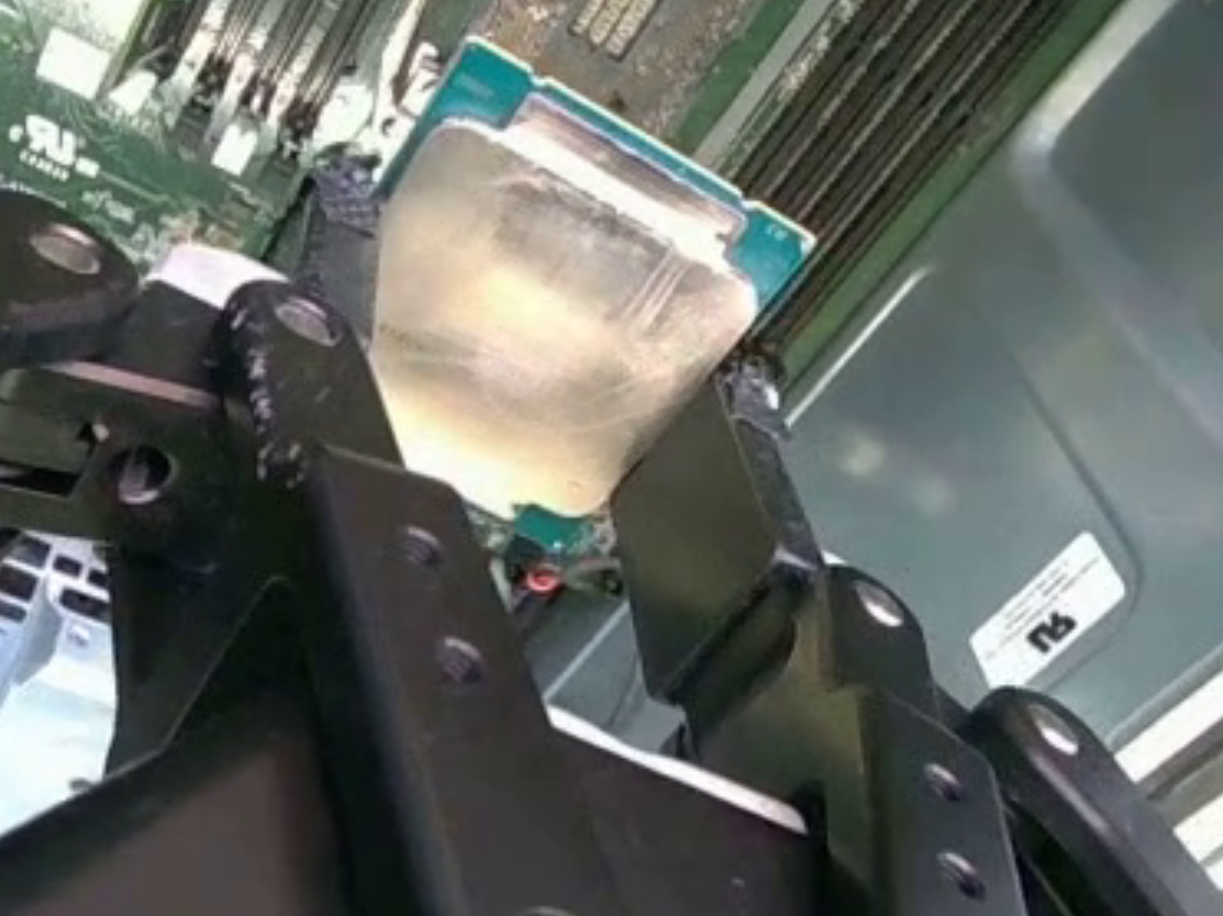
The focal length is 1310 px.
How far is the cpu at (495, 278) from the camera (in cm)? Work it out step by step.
Real span ≈ 4.1 cm
Edges: (382, 210), (687, 394)
Apparent span = √((687 - 382)² + (394 - 210)²) = 356 px
Depth = focal length × real span / apparent span = 1310 × 4.1 / 356 = 15.1 cm
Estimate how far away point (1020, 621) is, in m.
0.227
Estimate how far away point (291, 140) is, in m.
0.287
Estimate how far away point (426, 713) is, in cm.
7.3
